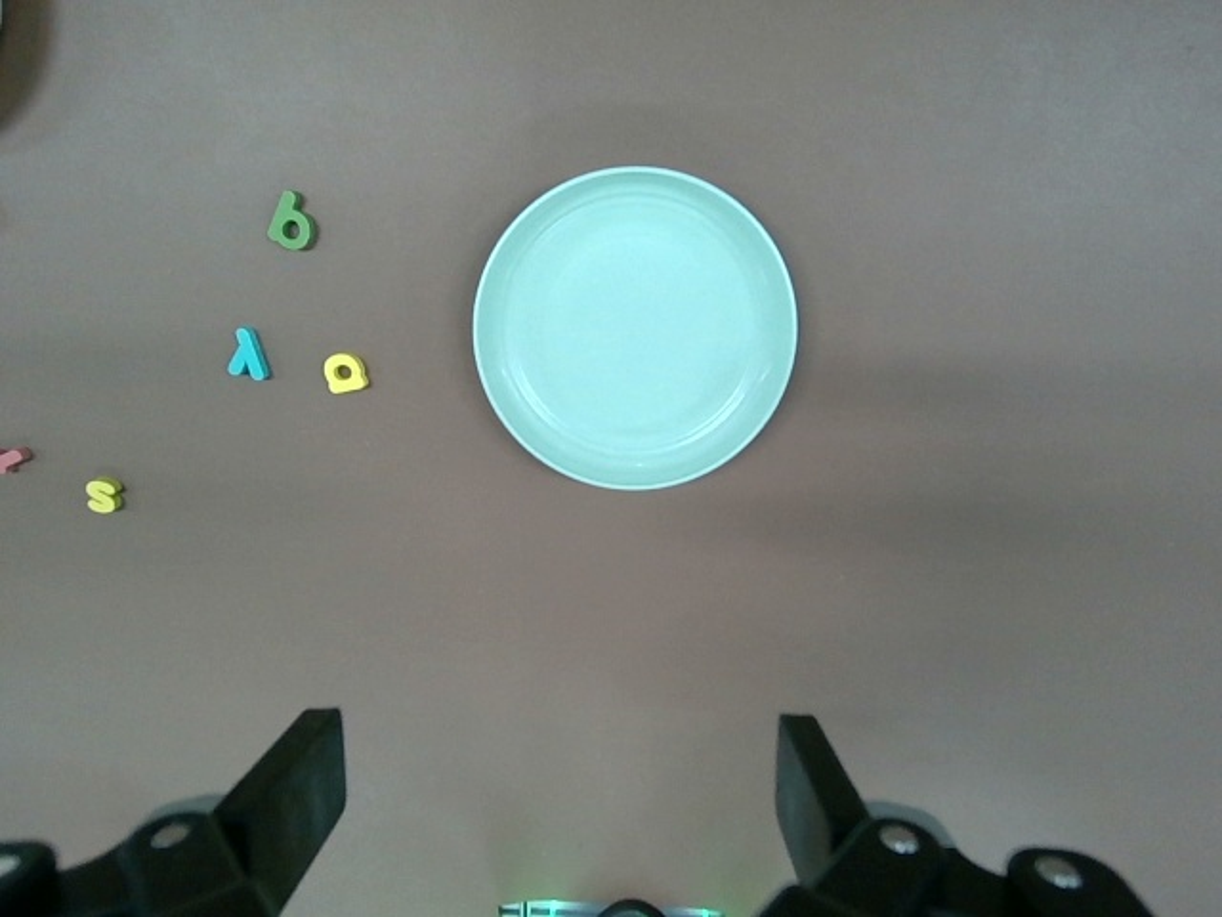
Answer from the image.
Where in the image can you see a green plate? If something is missing from the image, reply 'None'. (634, 325)
